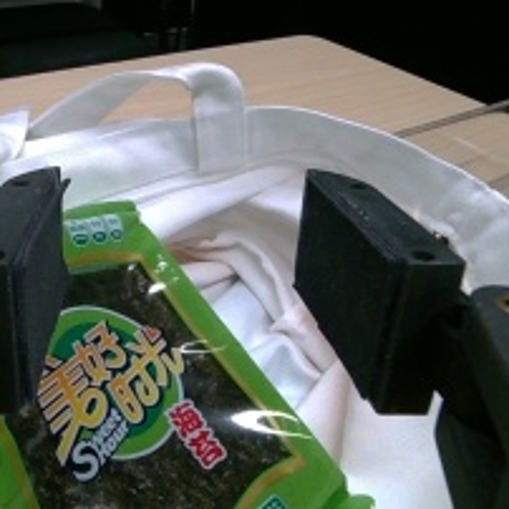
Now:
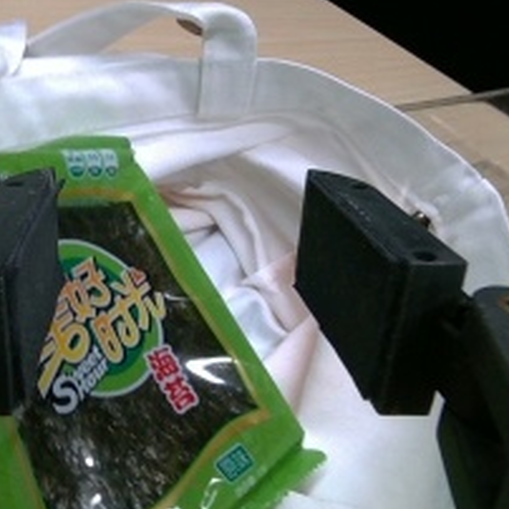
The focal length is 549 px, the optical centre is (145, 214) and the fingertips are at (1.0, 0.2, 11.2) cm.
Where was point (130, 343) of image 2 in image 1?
[150, 401]
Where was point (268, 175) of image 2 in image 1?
[279, 217]
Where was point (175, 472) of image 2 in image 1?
out of view
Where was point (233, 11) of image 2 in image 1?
[215, 67]
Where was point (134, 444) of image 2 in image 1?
[162, 506]
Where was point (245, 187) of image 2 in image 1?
[259, 233]
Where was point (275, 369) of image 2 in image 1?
[311, 414]
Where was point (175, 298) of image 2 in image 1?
[193, 351]
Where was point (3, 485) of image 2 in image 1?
out of view
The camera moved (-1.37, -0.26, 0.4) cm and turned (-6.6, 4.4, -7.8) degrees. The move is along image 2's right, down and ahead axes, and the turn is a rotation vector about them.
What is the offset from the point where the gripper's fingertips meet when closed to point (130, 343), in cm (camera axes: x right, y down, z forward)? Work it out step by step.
In image 1: (150, 401)
Lens distortion: small
Without the rotation = (150, 401) rotated by (6.6, -4.4, 7.8) degrees = (88, 330)
Shift in x = 88 - 130 = -42 px
Pixels from centre = 88 - 145 = -57 px
Depth = (focal length × move right - pixels from centre × move ahead) / shift = (549 × (-1.37) - (-57) × 0.4) / (-42) = (-752.13 - (-22.8)) / (-42) = -729.33 / (-42) = 17.4 cm
Right of the camera = (x - centre x) × depth / focal length = (130 - 145) × 17.4 / 549 = -0.5 cm
Down from the camera = (y - centre y) × depth / focal length = (343 - 214) × 17.4 / 549 = 4.1 cm
From the fingertips = (right, down, depth) - fingertips = (-0.5, 4.1, 17.4) - (1.0, 0.2, 11.2) = (-1.5, 3.9, 6.2) cm
Is that point where the fingertips would close? no
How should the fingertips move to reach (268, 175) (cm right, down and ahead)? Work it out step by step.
In image 1: (279, 217)
Lens distortion: small
Without the rotation = (279, 217) rotated by (6.6, -4.4, 7.8) degrees = (238, 169)
Shift in x = 238 - 268 = -30 px
Pixels from centre = 238 - 145 = 93 px
Depth = (focal length × move right - pixels from centre × move ahead) / shift = (549 × (-1.37) - 93 × 0.4) / (-30) = (-752.13 - 37.2) / (-30) = -789.33 / (-30) = 26.3 cm
Right of the camera = (x - centre x) × depth / focal length = (268 - 145) × 26.3 / 549 = 5.9 cm
Down from the camera = (y - centre y) × depth / focal length = (175 - 214) × 26.3 / 549 = -1.9 cm
From the fingertips = (right, down, depth) - fingertips = (5.9, -1.9, 26.3) - (1.0, 0.2, 11.2) = (4.9, -2.1, 15.1) cm
Is that point where the fingertips would close? no
